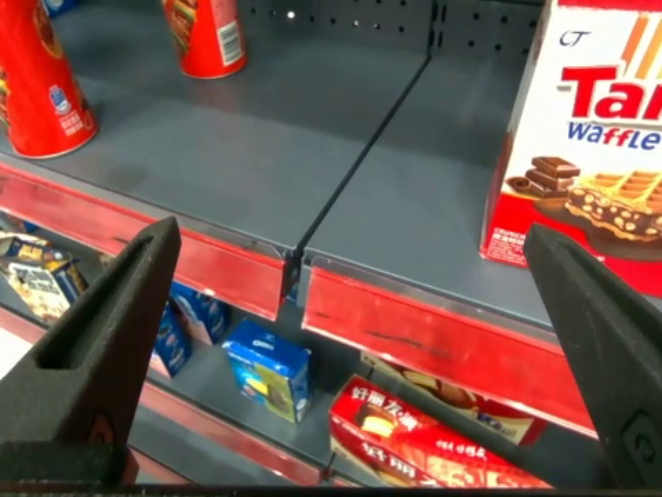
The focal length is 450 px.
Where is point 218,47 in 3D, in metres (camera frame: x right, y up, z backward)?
(-0.105, 0.188, -0.420)

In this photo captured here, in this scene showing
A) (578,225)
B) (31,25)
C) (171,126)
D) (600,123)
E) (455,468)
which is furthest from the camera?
(455,468)

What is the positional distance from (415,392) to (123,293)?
61.4 centimetres

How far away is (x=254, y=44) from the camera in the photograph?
1.592 feet

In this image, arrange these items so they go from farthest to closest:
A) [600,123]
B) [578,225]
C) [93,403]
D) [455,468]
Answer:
[455,468], [578,225], [600,123], [93,403]

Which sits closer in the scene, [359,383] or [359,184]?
[359,184]

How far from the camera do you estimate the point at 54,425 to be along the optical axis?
62mm

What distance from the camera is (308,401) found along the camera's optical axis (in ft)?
2.07

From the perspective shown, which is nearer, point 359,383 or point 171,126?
point 171,126

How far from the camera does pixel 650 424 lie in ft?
0.25

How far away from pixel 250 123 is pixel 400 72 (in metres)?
0.16

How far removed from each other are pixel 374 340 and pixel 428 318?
38 mm

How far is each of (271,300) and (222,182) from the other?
0.326ft

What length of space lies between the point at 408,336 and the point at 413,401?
0.42 metres

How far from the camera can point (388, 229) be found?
11.56 inches

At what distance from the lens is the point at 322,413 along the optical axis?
643 mm

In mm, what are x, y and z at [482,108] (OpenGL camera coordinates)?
(128, 119, -383)

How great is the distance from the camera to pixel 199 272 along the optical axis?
1.026 feet

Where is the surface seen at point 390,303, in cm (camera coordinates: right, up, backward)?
(3.4, -3.1, -25.8)

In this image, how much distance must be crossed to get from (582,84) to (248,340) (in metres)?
0.46

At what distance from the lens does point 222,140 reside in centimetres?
36.8

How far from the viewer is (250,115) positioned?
0.39 metres

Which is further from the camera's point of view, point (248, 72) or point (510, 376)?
point (248, 72)
